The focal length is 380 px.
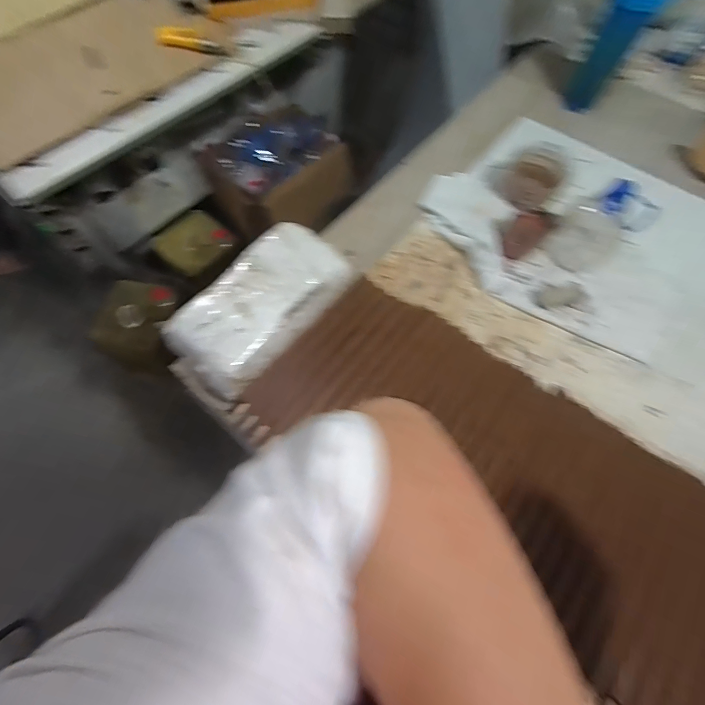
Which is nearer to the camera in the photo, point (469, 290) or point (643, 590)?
point (643, 590)

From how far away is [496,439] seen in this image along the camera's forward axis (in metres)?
0.483

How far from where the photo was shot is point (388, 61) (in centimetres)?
144.5

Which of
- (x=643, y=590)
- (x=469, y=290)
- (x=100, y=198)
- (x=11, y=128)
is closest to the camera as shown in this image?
(x=643, y=590)

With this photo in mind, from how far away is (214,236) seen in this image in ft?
4.856

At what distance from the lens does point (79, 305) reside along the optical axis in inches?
69.02

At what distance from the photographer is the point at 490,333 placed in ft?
1.981

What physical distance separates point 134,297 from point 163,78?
75.4 cm

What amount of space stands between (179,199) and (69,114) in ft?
1.564

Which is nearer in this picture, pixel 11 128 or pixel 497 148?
pixel 497 148

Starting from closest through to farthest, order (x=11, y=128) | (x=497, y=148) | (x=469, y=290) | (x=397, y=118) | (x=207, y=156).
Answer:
1. (x=469, y=290)
2. (x=497, y=148)
3. (x=11, y=128)
4. (x=207, y=156)
5. (x=397, y=118)

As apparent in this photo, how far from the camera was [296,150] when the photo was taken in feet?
4.569

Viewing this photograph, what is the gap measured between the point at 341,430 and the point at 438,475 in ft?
0.140

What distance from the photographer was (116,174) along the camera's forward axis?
1.102 metres

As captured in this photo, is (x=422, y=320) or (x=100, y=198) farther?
(x=100, y=198)

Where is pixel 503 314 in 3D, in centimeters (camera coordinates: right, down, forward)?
(23.1, -6.0, 61.4)

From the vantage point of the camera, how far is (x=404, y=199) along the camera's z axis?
702mm

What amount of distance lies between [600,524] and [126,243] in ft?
5.096

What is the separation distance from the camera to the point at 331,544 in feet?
0.460

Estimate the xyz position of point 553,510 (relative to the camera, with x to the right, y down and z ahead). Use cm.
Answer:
(22.5, 17.9, 46.1)

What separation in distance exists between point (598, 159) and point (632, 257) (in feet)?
0.661

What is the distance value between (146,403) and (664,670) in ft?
5.226

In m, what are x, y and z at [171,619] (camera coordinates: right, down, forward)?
(-0.061, 0.088, 0.124)
